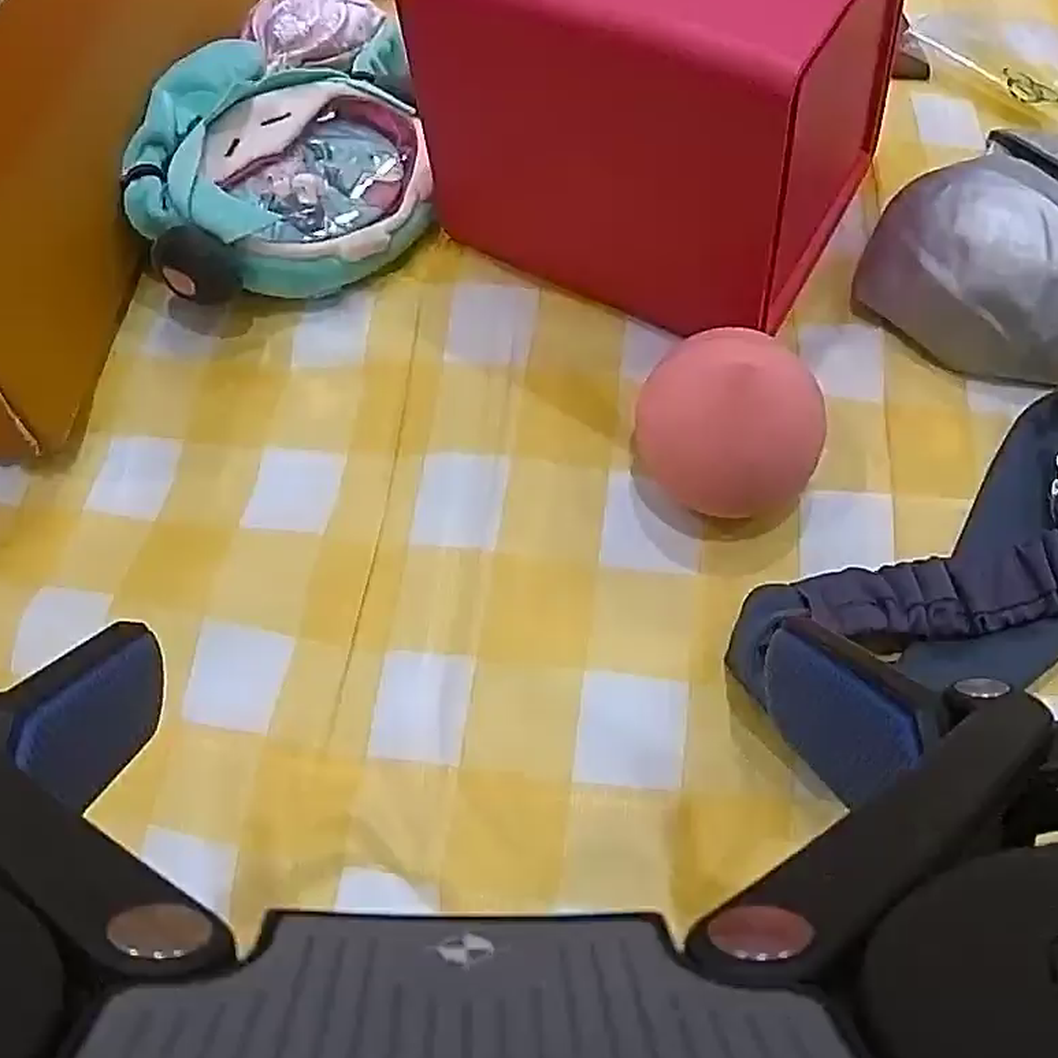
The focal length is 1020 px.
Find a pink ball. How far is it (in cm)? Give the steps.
Location: (730, 423)
Edge pixels: (638, 394), (821, 455)
Size in pixels = sqrt((821 - 638)**2 + (455 - 394)**2) = 193 px
Real size ~ 5.3 cm
Depth = focal length * real size / size in pixels = 1020 * 5.3 / 193 = 28.0 cm
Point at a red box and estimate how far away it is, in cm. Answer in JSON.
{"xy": [638, 67], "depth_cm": 24.8}
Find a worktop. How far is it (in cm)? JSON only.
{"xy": [405, 327], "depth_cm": 33.8}
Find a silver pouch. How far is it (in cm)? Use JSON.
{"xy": [987, 273], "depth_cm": 28.3}
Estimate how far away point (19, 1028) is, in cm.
4.8
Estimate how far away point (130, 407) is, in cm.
34.0
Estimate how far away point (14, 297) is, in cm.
29.6
